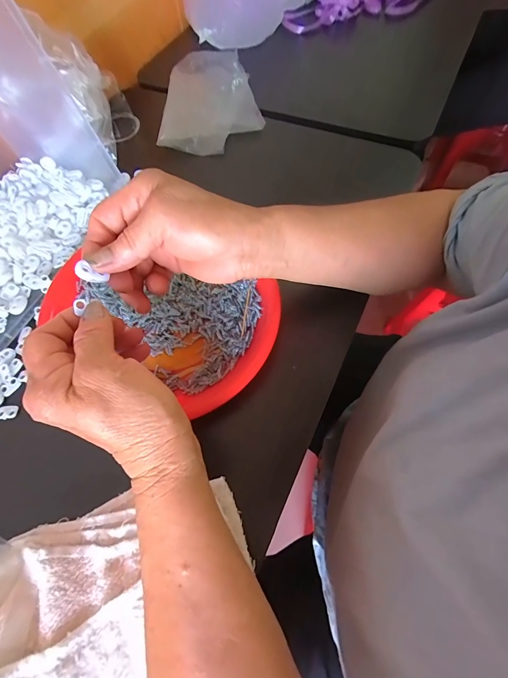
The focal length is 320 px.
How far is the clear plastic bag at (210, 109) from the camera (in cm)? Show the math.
Edges: (160, 122), (265, 122)
True size: about 15.8 cm
Apparent size = 265 - 160 = 105 px
Distance from the camera = focal length * true size / apparent size = 320 * 15.8 / 105 = 48.2 cm
